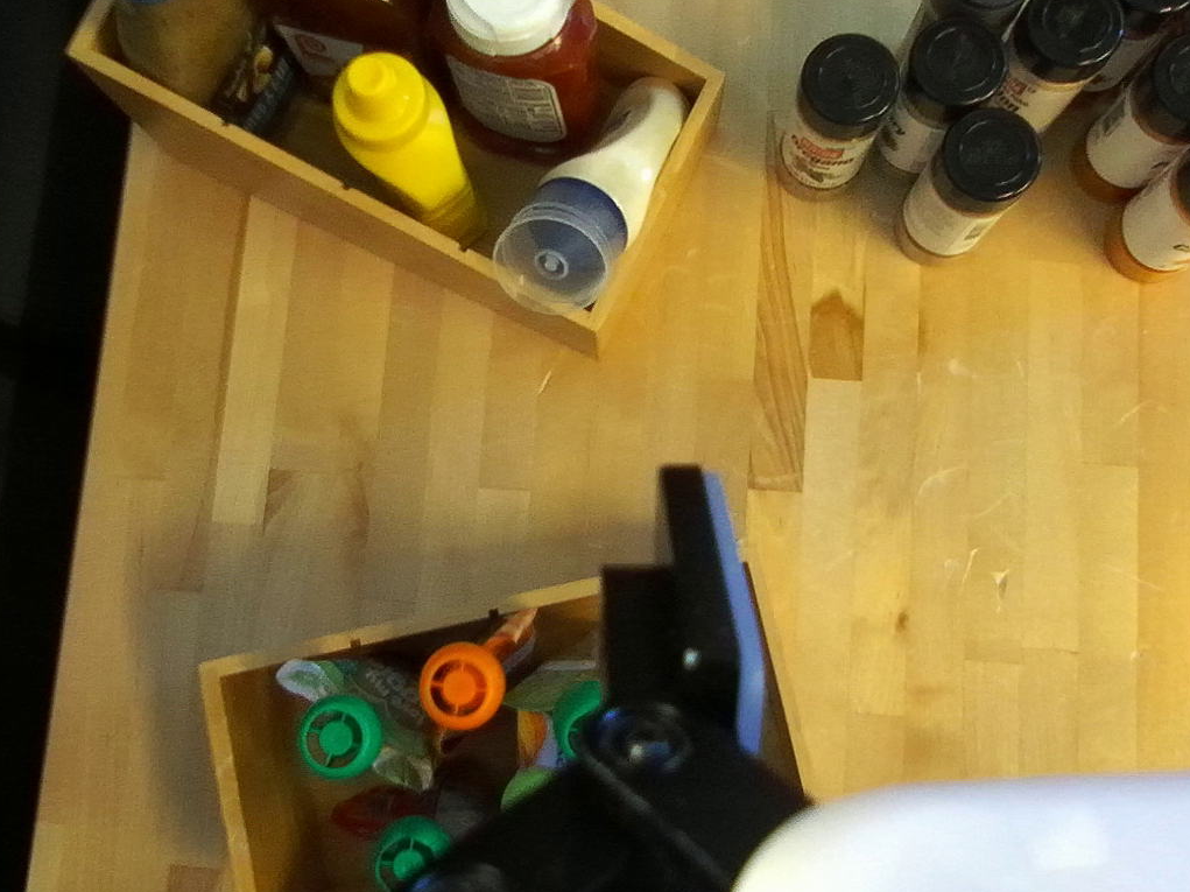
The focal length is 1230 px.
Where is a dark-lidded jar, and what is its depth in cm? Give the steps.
Pixel: (1187, 95)
Edges: (1133, 82), (1188, 151)
Apparent size = √((1188 − 1133)² + (151 − 82)²) = 88 px
True size ≈ 4.0 cm
Distance = focal length × true size / apparent size = 1230 × 4.0 / 88 = 55.9 cm
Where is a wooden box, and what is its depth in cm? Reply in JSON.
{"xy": [294, 169], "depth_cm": 57.2}
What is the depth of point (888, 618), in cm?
62.0
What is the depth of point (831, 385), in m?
0.641
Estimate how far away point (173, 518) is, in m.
0.653
